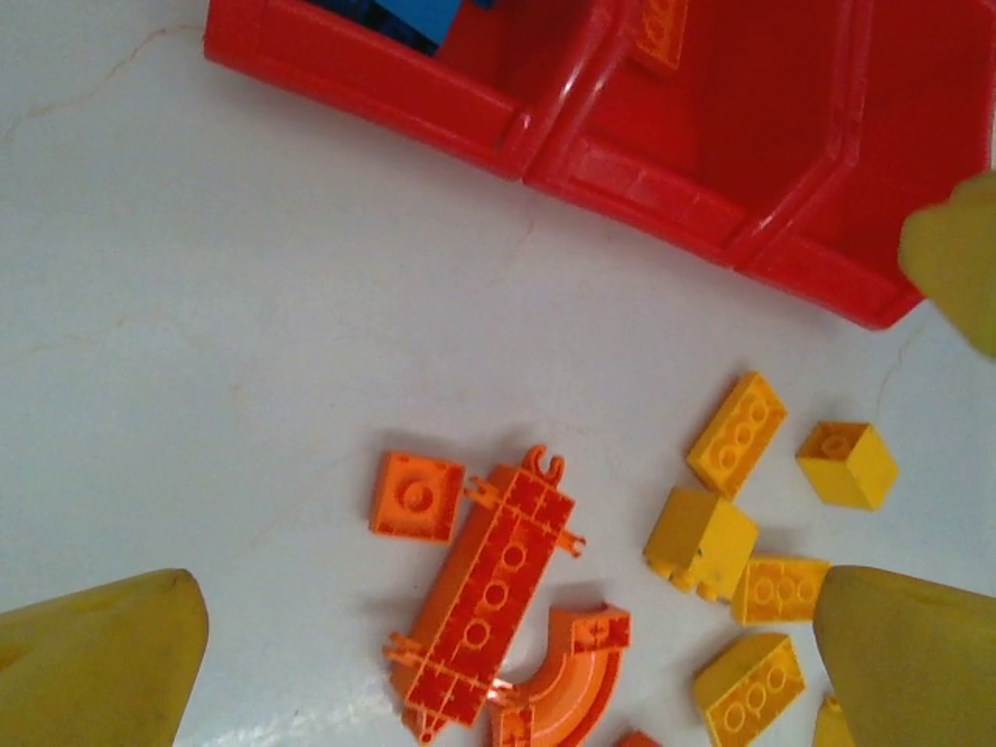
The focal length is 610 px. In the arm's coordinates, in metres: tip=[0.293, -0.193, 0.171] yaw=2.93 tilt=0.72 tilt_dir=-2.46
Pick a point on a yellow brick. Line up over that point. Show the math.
Yellow brick: at (724, 455)
Going straight down, the gripper lands at: (310, 501)
Offset right in the image ≈ 0.205 m
Offset up in the image ≈ 0.011 m
Image right, in the arm's axes = (cos(yaw), sin(yaw)) = (cos(2.93), sin(2.93)) = (-0.978, 0.210)
Image up, in the arm's axes = (-sin(yaw), cos(yaw)) = (-0.210, -0.978)
Move = offset right · image right + offset up · image up = 0.205 · (-0.978, 0.210) + 0.011 · (-0.210, -0.978) = (-0.203, 0.032) m
Target = tip + move = (0.293, -0.193) + (-0.203, 0.032) = (0.090, -0.161) m
Length of the move = √((-0.203)² + 0.032²) = 0.206 m
Already lined up (within 0.02 m)? 0.206 ≥ 0.02, so no
